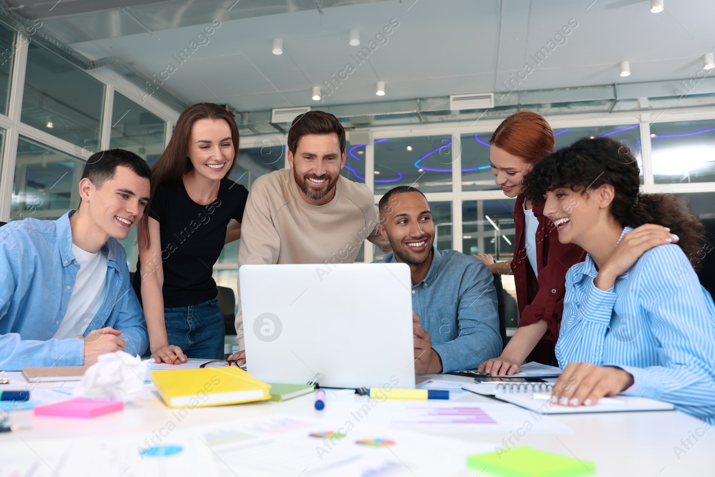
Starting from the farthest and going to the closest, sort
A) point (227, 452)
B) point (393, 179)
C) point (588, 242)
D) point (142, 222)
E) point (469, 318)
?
point (393, 179)
point (142, 222)
point (469, 318)
point (588, 242)
point (227, 452)

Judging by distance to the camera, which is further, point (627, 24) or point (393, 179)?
point (393, 179)

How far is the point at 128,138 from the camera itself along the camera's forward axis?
599cm

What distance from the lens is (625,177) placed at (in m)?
1.47

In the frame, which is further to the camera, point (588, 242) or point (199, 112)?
point (199, 112)

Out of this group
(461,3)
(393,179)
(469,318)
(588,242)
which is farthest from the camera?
(393,179)

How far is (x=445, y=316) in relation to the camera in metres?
1.88

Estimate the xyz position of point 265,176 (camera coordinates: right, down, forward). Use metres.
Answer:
(-0.42, -0.28, 2.26)

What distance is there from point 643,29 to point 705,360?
15.9 ft

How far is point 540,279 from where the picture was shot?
1.88m

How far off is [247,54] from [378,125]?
87.0 inches

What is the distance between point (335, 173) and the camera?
2.18m

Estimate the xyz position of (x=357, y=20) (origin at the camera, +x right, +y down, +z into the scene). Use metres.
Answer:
(0.00, -2.05, 4.68)

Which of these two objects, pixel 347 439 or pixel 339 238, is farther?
pixel 339 238

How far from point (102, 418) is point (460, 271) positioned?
138 cm

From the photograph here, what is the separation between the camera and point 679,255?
1.19 meters

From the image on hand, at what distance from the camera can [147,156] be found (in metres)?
6.39

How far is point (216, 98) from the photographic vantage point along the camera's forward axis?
256 inches

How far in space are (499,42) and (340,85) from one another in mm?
1932

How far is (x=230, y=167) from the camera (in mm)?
2285

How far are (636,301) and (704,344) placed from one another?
0.63 ft

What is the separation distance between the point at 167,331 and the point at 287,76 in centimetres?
431

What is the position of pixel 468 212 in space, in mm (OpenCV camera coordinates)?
(1513, -353, 6766)
